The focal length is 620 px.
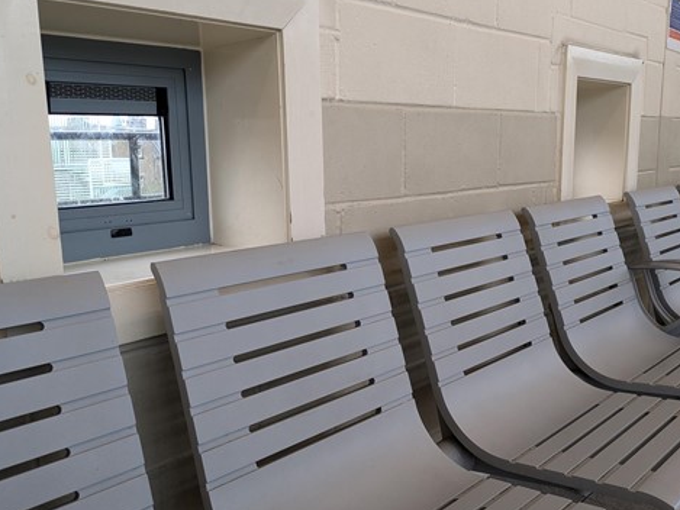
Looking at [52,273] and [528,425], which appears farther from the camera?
[528,425]

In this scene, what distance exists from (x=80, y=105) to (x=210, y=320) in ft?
2.20

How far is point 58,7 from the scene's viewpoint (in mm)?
1204

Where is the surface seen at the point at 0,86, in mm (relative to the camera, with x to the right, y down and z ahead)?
(-598, -298, 1080)

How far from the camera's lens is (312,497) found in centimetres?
126

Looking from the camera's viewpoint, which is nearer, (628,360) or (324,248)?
(324,248)

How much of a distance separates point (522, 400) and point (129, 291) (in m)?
1.10

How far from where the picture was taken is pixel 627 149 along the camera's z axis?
308cm

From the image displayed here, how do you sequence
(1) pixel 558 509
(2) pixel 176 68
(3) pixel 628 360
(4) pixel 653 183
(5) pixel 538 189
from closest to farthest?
(1) pixel 558 509, (2) pixel 176 68, (3) pixel 628 360, (5) pixel 538 189, (4) pixel 653 183

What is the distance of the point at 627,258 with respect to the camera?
10.5ft

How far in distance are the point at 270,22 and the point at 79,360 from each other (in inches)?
35.0

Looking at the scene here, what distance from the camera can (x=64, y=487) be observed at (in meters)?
0.99

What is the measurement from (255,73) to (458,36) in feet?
2.62

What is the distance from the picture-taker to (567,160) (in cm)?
263

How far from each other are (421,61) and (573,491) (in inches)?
49.7

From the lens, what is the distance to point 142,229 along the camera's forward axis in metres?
1.60

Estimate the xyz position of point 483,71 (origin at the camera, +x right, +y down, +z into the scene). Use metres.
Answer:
(0.50, -0.64, 2.13)

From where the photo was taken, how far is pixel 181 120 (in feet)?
5.43

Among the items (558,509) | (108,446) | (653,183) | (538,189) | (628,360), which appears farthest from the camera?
(653,183)

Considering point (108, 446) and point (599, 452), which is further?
point (599, 452)

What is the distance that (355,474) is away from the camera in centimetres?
135

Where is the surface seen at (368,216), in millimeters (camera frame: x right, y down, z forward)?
(85, -113, 1809)

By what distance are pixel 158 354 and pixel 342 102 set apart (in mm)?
816
